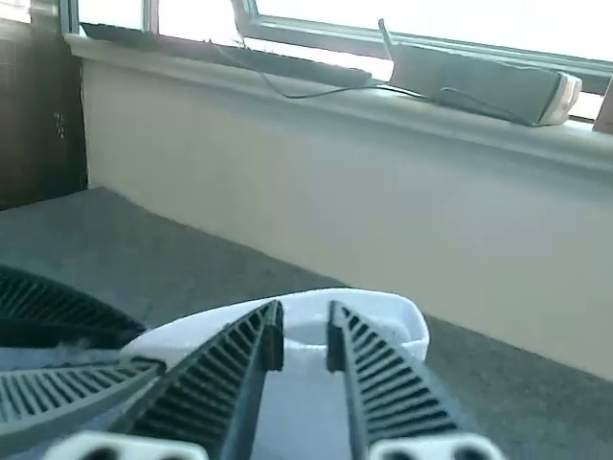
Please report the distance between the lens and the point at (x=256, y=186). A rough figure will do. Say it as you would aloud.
sixty-four centimetres

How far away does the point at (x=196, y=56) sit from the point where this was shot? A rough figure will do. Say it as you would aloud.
fifty-eight centimetres

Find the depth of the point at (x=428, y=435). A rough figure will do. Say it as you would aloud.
eight centimetres

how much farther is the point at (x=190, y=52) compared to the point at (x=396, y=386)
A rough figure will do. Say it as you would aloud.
forty-nine centimetres

